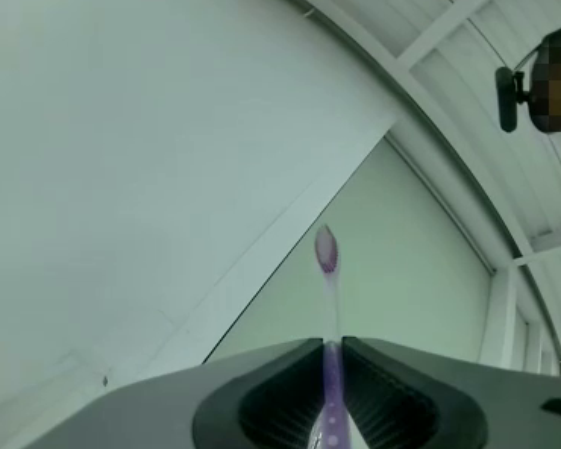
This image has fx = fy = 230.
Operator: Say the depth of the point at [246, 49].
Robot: I'd say 36.5 in.
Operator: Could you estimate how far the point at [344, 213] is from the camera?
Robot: Somewhere near 39.6 in.
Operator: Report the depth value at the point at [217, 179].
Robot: About 26.2 in.
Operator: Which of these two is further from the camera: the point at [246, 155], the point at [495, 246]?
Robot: Probably the point at [495, 246].
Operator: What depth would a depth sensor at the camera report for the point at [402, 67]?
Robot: Its depth is about 43.1 in.
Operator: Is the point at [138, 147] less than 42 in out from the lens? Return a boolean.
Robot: True
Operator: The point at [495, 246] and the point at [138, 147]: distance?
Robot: Just about 85.5 in.
